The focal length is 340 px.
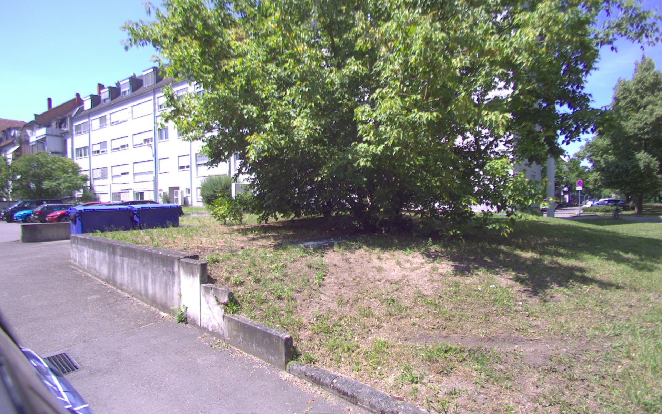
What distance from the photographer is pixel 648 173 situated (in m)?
27.5

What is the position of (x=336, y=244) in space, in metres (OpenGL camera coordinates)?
(0.17, -0.60, -5.53)

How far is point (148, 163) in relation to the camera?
3633 cm

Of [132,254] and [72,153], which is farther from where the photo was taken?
[72,153]

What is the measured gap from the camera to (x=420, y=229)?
24.0ft

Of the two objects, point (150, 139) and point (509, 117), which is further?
point (150, 139)

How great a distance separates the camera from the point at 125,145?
128ft

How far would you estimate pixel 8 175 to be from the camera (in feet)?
125

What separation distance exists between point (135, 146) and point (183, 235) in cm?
3601

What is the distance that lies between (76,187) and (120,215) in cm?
4037

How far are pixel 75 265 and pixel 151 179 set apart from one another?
1249 inches

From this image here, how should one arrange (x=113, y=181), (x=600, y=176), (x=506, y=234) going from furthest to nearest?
(x=113, y=181) → (x=600, y=176) → (x=506, y=234)

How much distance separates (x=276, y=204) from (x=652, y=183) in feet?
115

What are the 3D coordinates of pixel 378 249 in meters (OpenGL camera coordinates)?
(0.80, -0.65, -5.21)

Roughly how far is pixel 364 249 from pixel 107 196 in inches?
1788

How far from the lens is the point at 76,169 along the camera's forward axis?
42586mm

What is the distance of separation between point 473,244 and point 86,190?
51.9m

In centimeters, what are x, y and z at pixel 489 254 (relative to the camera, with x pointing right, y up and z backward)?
(242, -70, -508)

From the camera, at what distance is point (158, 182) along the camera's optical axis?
3516 cm

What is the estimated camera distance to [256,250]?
518cm

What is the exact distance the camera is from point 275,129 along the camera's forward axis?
5869mm

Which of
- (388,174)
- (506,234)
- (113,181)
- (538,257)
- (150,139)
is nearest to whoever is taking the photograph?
(538,257)
